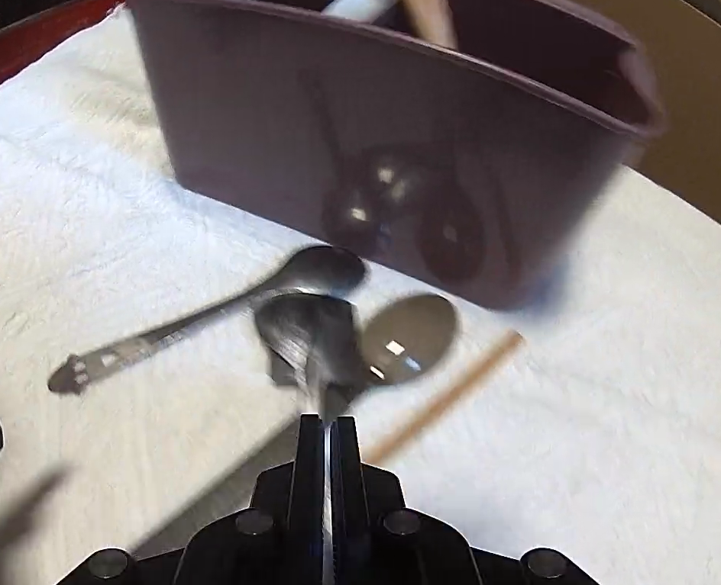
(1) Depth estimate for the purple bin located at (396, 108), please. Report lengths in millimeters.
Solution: ~139 mm
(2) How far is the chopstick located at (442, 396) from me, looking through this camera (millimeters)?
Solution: ~179 mm
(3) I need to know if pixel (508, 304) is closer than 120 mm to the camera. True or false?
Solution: False
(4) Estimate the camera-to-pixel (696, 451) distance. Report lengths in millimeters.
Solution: ~174 mm
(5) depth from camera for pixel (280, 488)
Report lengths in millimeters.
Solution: ~89 mm
